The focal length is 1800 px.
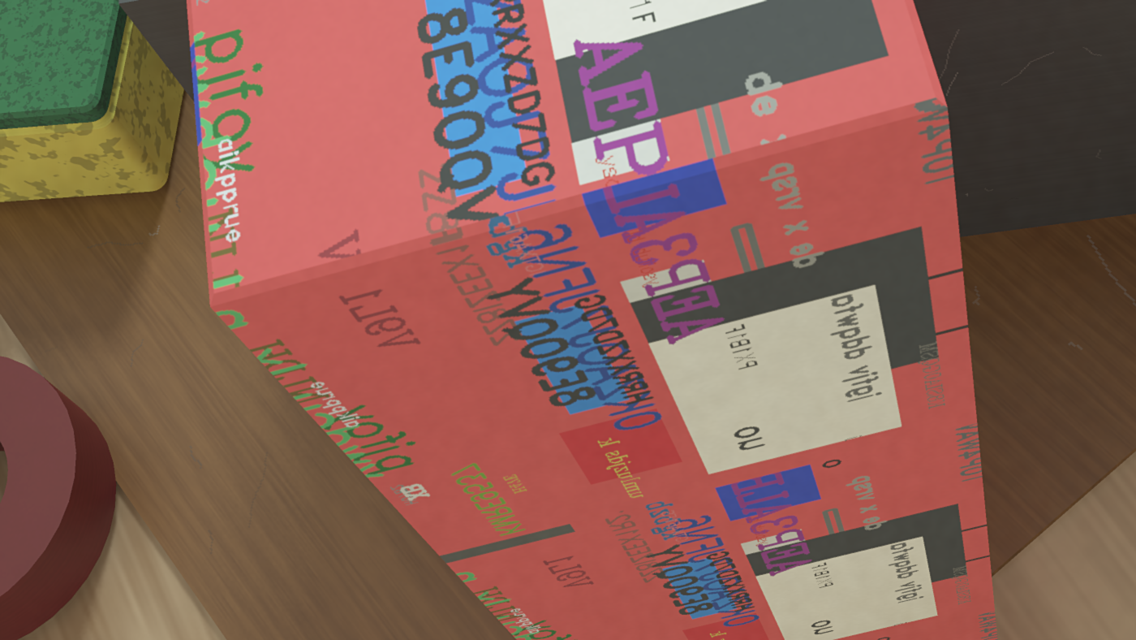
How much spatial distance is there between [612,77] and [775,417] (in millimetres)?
58

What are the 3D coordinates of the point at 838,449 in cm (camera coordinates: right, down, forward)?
(3.3, 1.6, 22.2)

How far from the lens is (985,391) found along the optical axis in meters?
0.36

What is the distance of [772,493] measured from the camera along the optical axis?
231 millimetres

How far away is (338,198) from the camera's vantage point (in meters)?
0.17

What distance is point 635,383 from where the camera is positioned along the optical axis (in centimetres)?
19.7

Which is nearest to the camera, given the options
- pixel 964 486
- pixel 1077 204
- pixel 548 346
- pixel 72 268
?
pixel 548 346

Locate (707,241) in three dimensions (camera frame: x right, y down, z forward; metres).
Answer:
(0.013, -0.008, 0.173)

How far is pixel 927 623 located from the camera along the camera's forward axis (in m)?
0.29

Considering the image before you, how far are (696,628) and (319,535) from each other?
13.2 cm

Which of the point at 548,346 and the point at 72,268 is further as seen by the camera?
the point at 72,268

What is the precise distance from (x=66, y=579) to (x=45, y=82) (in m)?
0.11

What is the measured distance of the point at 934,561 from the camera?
0.27 metres

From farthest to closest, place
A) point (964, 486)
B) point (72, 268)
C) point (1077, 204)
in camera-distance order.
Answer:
point (72, 268) → point (1077, 204) → point (964, 486)

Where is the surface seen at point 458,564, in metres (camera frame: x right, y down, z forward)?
(-0.014, 0.032, 0.235)

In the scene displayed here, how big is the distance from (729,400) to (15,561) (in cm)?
22.1

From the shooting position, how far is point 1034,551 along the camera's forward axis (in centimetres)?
34.8

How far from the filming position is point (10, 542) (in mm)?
379

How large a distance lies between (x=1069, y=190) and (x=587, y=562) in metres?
0.17

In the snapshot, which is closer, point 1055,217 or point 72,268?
point 1055,217

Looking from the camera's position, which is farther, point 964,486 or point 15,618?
point 15,618

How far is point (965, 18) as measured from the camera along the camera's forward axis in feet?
1.02

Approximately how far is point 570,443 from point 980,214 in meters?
0.19
